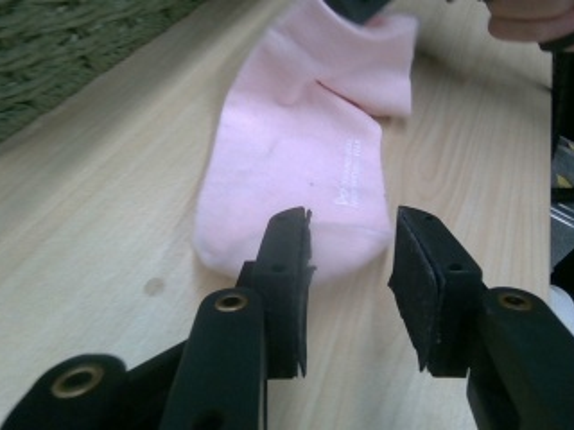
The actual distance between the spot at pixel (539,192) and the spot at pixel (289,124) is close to 14.7 centimeters.
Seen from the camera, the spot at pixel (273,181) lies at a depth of 16.0 centimeters.
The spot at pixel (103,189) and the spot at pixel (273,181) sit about 6.4 centimeters from each other.
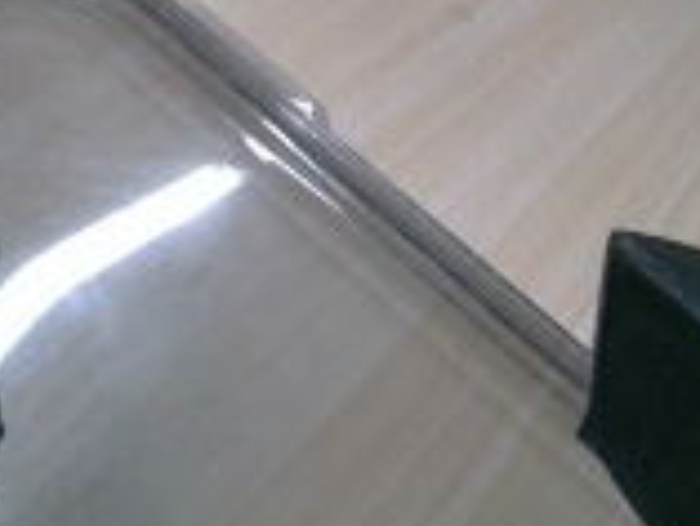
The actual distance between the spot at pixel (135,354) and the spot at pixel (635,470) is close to 8.6 centimeters.
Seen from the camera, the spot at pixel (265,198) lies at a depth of 18.2 centimeters.
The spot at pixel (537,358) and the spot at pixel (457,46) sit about 8.0 centimeters from each other.
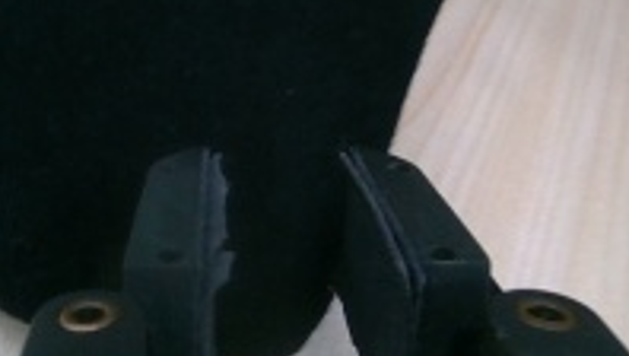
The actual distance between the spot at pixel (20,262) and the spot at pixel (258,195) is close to 3.8 centimeters.
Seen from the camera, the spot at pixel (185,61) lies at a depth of 12.6 centimeters.
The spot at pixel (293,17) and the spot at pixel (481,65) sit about 5.0 centimeters from each other.
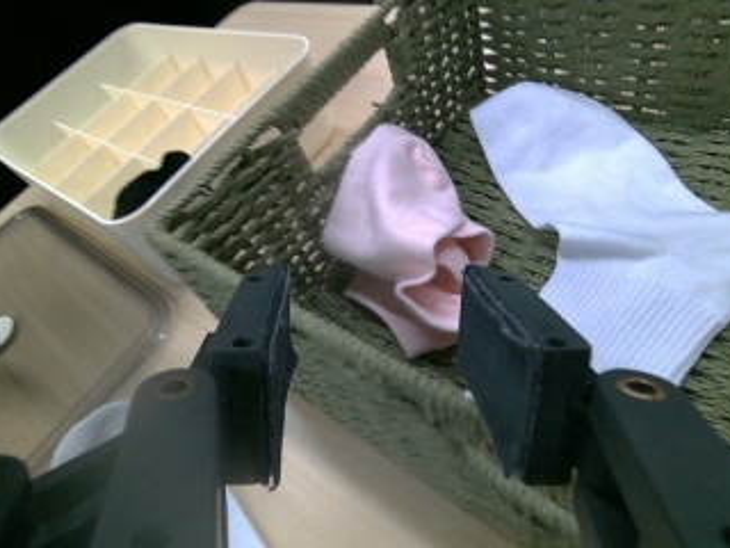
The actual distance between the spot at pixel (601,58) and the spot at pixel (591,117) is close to 3.7 centimeters.
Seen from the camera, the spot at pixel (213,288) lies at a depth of 20.1 centimeters.
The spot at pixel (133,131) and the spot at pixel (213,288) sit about 30.5 centimeters from each other.
